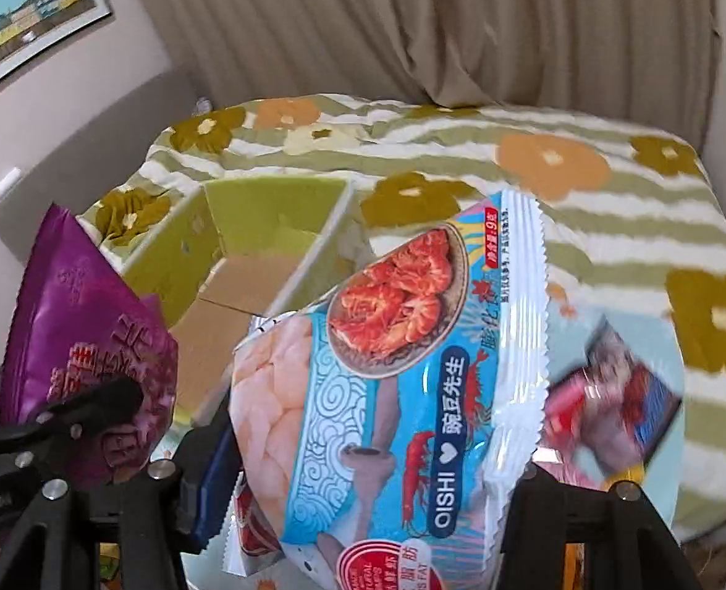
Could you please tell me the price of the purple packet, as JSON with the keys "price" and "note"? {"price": null, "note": "The price can't be told from the photo"}
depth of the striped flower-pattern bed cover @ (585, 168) Roughly 28.8 inches
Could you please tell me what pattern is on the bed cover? Stripes with large flowers
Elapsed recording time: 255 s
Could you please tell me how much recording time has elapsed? The elapsed recording time is 255 s.
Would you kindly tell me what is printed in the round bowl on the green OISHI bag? The bag is blue; it shows red shrimp
